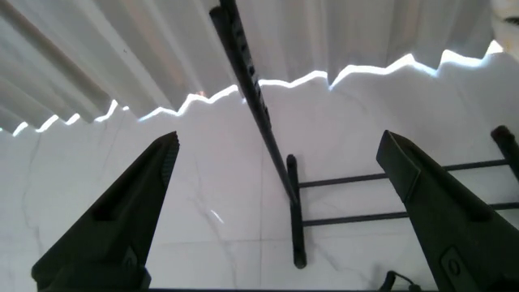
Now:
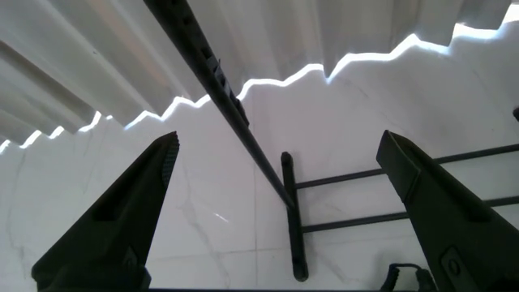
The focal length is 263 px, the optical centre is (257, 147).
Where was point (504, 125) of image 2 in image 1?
[482, 143]
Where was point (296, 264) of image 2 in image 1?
[297, 253]
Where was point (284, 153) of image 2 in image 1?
[289, 155]
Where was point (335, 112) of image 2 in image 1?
[337, 121]
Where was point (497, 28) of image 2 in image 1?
[481, 58]
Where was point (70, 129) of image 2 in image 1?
[86, 118]
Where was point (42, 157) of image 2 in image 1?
[56, 144]
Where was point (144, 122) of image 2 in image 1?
[159, 116]
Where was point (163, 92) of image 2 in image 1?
[178, 89]
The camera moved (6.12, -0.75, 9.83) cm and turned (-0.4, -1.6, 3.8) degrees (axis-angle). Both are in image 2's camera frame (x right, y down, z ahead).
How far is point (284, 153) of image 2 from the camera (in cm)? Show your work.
Match in image 1: (289, 155)
Lens distortion: small
With the camera's turn undone = (289, 155) rotated by (0.4, 1.6, -3.8) degrees = (297, 151)
Shift in x = 297 - 284 = 13 px
Pixels from centre = 297 - 257 = 40 px
Depth = (focal length × move right - pixels from centre × move ahead) / shift = (263 × 6.12 - 40 × 9.83) / 13 = (1609.56 - 393.2) / 13 = 1216.36 / 13 = 93.6 cm
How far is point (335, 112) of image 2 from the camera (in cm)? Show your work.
Match in image 1: (337, 121)
Lens distortion: small
With the camera's turn undone = (337, 121) rotated by (0.4, 1.6, -3.8) degrees = (343, 113)
Shift in x = 343 - 335 = 8 px, too small to triangulate
Depth ≈ 97.6 cm
